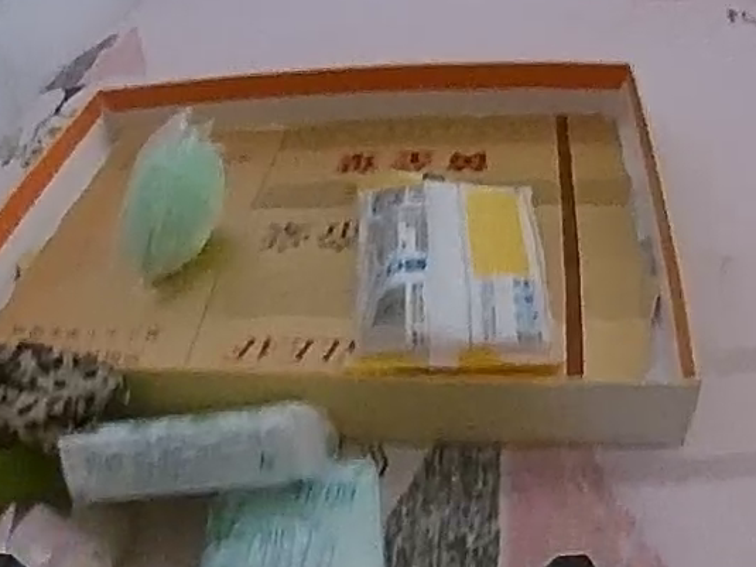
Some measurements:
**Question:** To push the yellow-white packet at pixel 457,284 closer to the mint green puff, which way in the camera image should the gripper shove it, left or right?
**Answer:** Left

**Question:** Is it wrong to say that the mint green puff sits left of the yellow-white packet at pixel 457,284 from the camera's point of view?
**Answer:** No

